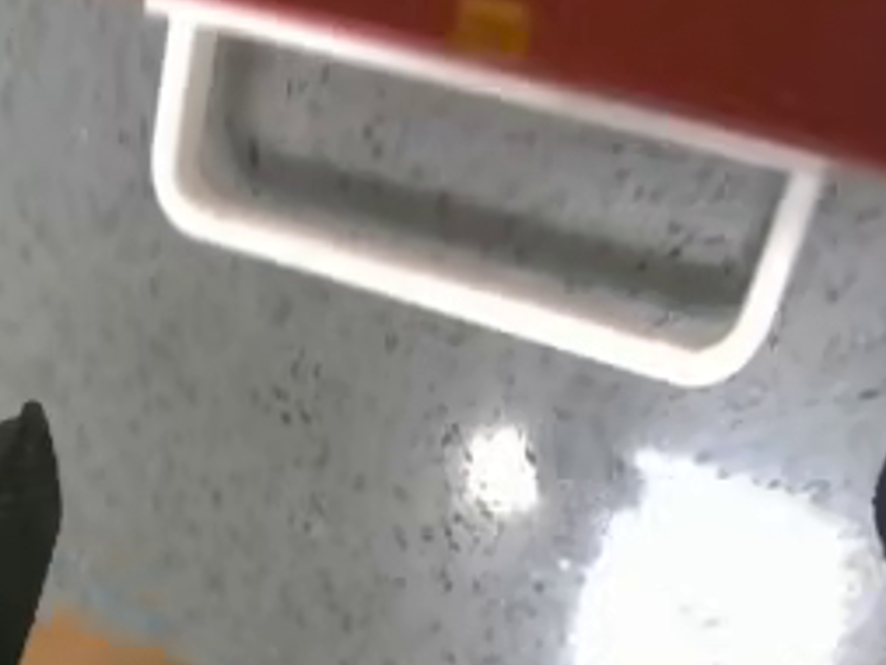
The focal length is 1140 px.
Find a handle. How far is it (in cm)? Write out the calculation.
Position in the image: (502, 299)
Edge pixels: (158, 103), (785, 281)
Apparent span = sqrt((785 - 158)^2 + (281 - 103)^2) = 652 px
Real span: about 14.8 cm
Distance from the camera = focal length * real span / apparent span = 1140 * 14.8 / 652 = 25.9 cm
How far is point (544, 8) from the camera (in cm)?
27.0
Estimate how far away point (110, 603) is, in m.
0.36
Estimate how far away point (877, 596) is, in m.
0.28
